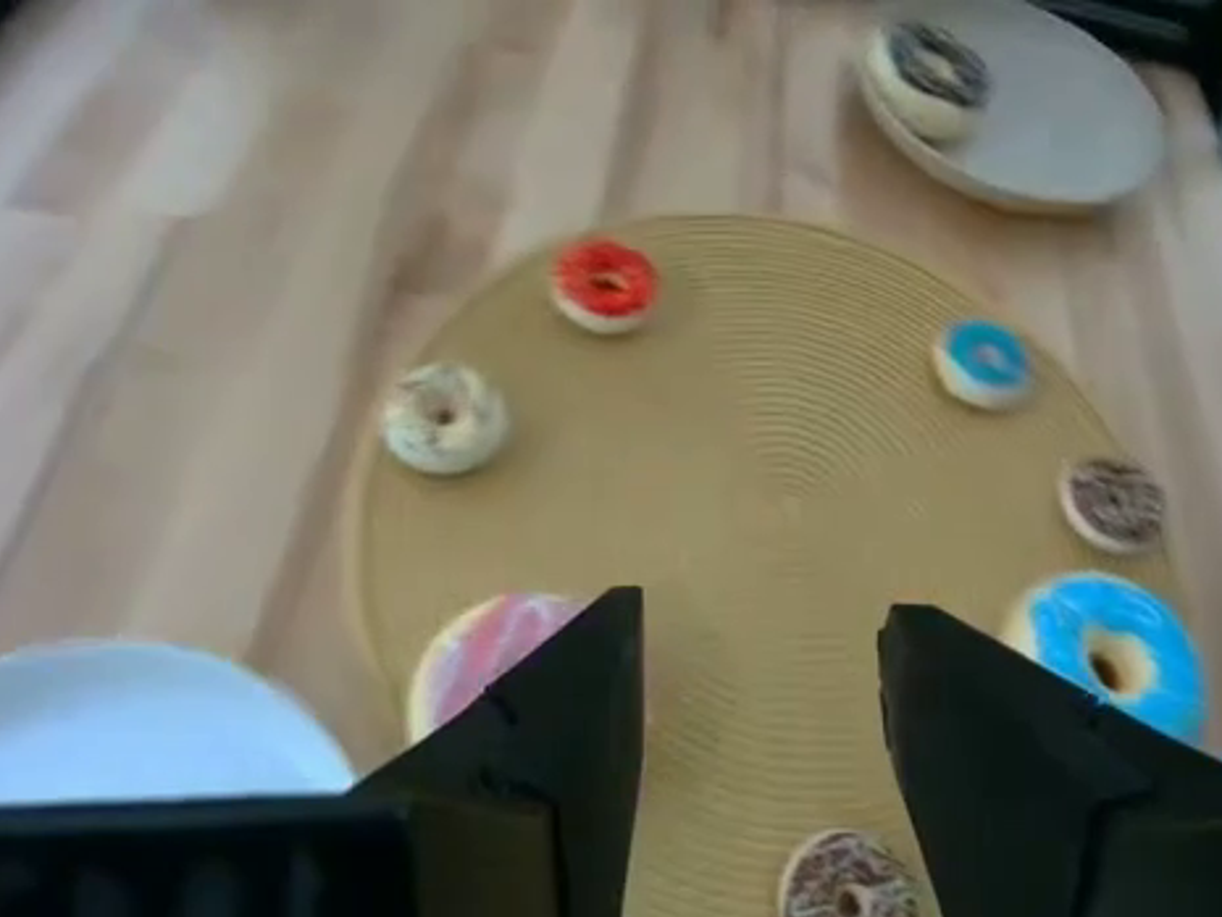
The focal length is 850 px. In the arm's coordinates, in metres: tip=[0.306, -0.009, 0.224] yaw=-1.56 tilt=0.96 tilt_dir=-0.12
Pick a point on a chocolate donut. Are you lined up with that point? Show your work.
Chocolate donut: pixel (850, 889)
Where the gripper would land, going straight down: (613, 897)
Gap right in the picture ≈ 0.078 m
Gap up in the picture ≈ 0.001 m
Picture right, in the arm's axes = (cos(yaw), sin(yaw)) = (cos(-1.56), sin(-1.56)) = (0.011, -1.000)
Picture up, in the arm's axes = (-sin(yaw), cos(yaw)) = (1.000, 0.011)
Move = gap right × picture right + gap up × picture up = 0.078 × (0.011, -1.000) + 0.001 × (1.000, 0.011) = (0.002, -0.078) m
Goal = tip + move = (0.306, -0.009) + (0.002, -0.078) = (0.308, -0.087) m
Distance to move = √(0.002² + (-0.078)²) = 0.078 m
Lined up (within 0.02 m)? 0.078 ≥ 0.02, so no
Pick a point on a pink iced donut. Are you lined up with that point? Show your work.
Pink iced donut: pixel (482, 645)
Where the gripper would land, going straight down: (613, 897)
Gap right in the picture ≈ -0.052 m
Gap up in the picture ≈ 0.073 m
Picture right, in the arm's axes = (cos(yaw), sin(yaw)) = (cos(-1.56), sin(-1.56)) = (0.011, -1.000)
Picture up, in the arm's axes = (-sin(yaw), cos(yaw)) = (1.000, 0.011)
Move = gap right × picture right + gap up × picture up = -0.052 × (0.011, -1.000) + 0.073 × (1.000, 0.011) = (0.072, 0.053) m
Goal = tip + move = (0.306, -0.009) + (0.072, 0.053) = (0.378, 0.044) m
Distance to move = √(0.072² + 0.053²) = 0.089 m
Lined up (within 0.02 m)? 0.089 ≥ 0.02, so no
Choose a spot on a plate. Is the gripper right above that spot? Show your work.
Plate: pixel (90, 721)
Where the gripper would land, going straight down: (613, 897)
Gap right in the picture ≈ -0.179 m
Gap up in the picture ≈ 0.047 m
Picture right, in the arm's axes = (cos(yaw), sin(yaw)) = (cos(-1.56), sin(-1.56)) = (0.011, -1.000)
Picture up, in the arm's axes = (-sin(yaw), cos(yaw)) = (1.000, 0.011)
Move = gap right × picture right + gap up × picture up = -0.179 × (0.011, -1.000) + 0.047 × (1.000, 0.011) = (0.045, 0.180) m
Goal = tip + move = (0.306, -0.009) + (0.045, 0.180) = (0.351, 0.171) m
Distance to move = √(0.045² + 0.180²) = 0.186 m
Lined up (within 0.02 m)? 0.186 ≥ 0.02, so no
